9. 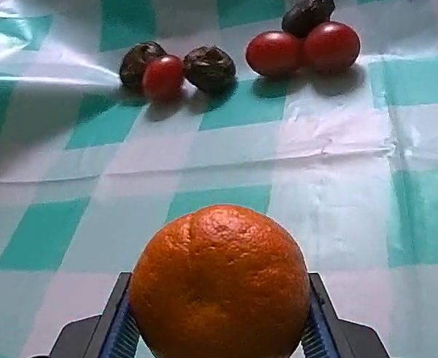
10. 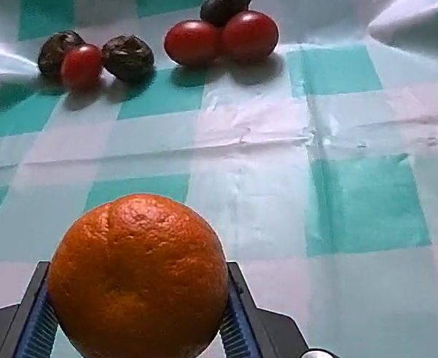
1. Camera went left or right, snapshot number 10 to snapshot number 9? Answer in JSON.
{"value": "left"}
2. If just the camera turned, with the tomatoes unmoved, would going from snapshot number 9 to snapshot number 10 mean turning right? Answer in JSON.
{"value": "yes"}
